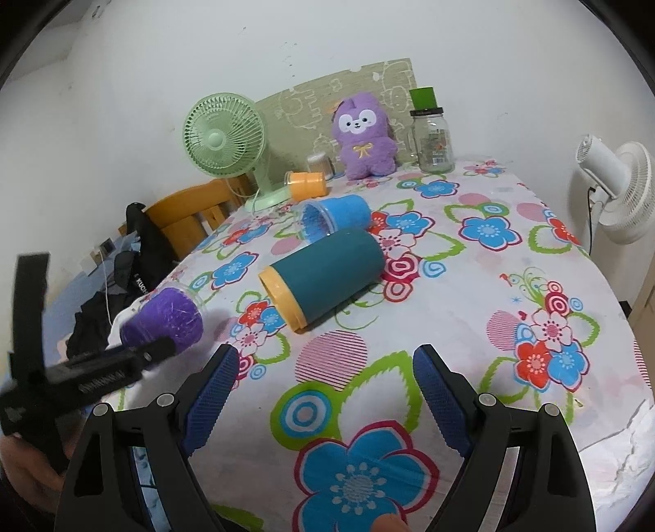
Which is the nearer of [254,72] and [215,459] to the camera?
[215,459]

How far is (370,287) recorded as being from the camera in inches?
9.60

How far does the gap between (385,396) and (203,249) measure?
1.639 feet

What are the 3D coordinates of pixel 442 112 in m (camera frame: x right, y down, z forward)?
(0.231, -0.330, 0.378)

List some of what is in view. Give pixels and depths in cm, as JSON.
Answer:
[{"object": "blue cup", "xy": [334, 217], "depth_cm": 27.4}]

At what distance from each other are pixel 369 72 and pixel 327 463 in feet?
2.340

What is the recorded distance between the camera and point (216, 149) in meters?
0.475

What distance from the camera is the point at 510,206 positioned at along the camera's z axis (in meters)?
0.279

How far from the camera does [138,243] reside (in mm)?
846

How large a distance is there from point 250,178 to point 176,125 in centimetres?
37.1

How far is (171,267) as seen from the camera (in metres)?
0.985

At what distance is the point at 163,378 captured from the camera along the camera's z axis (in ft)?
0.738

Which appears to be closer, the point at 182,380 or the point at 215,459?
the point at 215,459

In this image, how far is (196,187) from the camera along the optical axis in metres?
0.765

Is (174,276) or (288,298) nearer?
(288,298)

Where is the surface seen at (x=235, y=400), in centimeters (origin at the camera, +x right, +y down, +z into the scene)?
(-7.5, 10.0, 18.2)

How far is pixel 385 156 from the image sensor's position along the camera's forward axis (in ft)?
1.659

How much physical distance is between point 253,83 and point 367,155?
0.408 m
